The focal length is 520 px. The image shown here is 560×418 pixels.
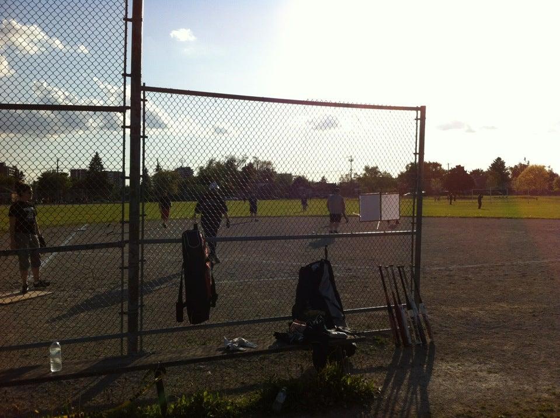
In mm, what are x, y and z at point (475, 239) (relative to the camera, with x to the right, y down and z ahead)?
(6889, 1069, 18422)

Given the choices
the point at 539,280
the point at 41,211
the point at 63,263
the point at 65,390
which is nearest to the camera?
the point at 65,390

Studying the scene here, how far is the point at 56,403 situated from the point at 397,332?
374 cm

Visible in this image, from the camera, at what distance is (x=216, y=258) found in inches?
436

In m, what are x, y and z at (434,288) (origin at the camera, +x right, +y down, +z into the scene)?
(2.79, 1.43, 9.44)

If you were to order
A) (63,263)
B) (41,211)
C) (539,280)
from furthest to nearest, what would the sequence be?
(63,263) → (539,280) → (41,211)

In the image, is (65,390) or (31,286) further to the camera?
(31,286)

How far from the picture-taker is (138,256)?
5344mm

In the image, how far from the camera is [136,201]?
17.1 feet

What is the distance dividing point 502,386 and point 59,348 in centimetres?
418

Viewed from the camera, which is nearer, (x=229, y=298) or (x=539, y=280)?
(x=229, y=298)

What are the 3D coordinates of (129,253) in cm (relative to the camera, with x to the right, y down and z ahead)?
(-151, 45, 527)

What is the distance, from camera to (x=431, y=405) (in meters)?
4.56

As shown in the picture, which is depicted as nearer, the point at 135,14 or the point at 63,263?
the point at 135,14

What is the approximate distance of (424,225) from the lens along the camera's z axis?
26516 mm

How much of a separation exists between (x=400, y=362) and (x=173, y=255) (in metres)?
9.85

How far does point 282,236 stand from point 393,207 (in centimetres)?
167

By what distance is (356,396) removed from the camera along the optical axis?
15.1ft

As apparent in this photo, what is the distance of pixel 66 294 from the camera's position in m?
8.96

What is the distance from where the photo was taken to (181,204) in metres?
6.59

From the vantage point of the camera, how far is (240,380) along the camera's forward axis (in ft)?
16.8

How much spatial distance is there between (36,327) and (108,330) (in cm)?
93

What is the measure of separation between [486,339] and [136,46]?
17.2 feet
